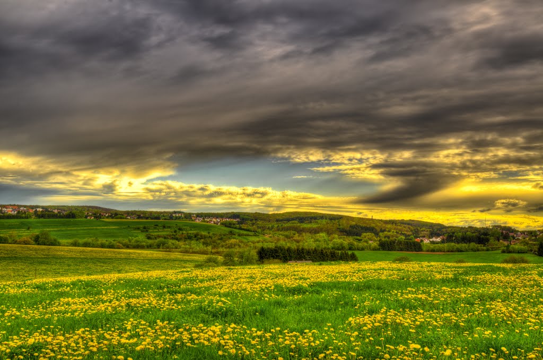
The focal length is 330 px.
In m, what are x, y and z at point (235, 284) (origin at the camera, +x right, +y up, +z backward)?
(-2.11, -6.05, -19.36)

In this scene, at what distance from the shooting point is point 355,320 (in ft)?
34.0

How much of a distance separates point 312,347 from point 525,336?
18.9 ft

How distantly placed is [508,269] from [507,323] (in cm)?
2019

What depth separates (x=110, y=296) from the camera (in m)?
16.1

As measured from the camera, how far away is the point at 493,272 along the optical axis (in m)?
24.5

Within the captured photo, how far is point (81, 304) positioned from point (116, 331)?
6042mm

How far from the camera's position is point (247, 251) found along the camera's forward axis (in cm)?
7500

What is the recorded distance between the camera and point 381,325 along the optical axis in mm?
9891

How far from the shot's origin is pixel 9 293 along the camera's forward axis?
1864 centimetres

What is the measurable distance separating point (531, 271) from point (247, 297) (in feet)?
74.6

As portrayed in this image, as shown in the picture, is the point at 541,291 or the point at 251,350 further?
the point at 541,291

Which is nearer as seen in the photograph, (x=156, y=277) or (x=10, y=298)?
(x=10, y=298)

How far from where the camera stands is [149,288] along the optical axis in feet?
63.0

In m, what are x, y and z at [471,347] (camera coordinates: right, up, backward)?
(4.88, -4.08, -8.13)

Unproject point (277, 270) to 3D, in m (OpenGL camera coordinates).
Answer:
(0.50, -8.07, -29.75)

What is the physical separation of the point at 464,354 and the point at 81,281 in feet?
78.9

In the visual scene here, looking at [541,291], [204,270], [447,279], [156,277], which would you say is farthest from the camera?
[204,270]

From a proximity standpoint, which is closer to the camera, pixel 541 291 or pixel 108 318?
pixel 108 318

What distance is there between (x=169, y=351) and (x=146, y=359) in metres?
0.64

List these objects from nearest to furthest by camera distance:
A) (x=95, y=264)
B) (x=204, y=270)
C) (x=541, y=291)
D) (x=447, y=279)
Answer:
1. (x=541, y=291)
2. (x=447, y=279)
3. (x=204, y=270)
4. (x=95, y=264)

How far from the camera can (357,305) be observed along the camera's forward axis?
41.1ft

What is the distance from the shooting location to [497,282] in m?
18.9
